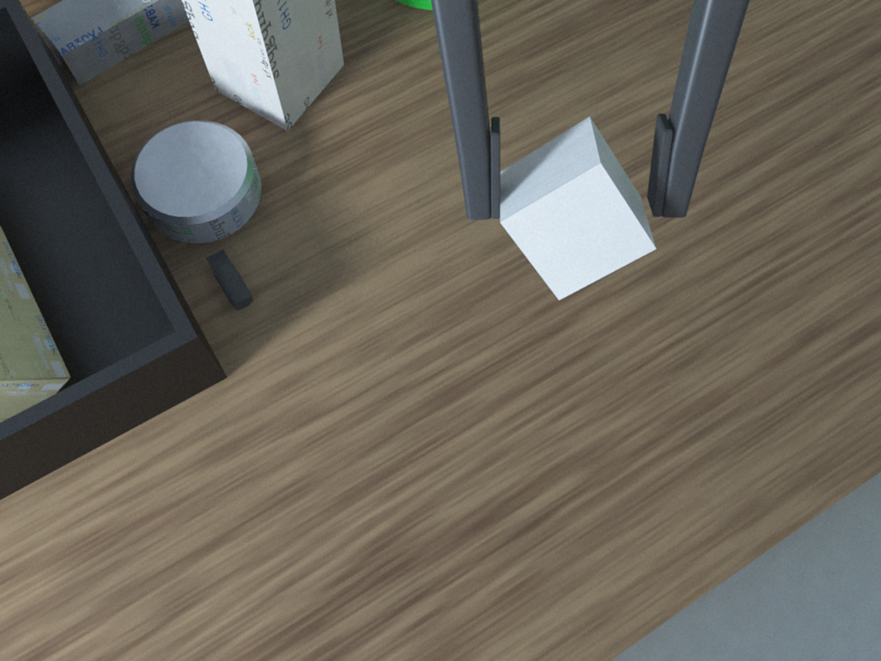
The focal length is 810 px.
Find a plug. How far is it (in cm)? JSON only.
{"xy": [230, 280], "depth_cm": 55.5}
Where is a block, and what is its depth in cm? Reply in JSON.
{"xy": [574, 210], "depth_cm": 20.5}
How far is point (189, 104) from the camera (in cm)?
62.4
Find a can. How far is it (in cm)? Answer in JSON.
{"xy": [197, 181], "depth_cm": 55.8}
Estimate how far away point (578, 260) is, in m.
0.213
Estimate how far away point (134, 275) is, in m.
0.567
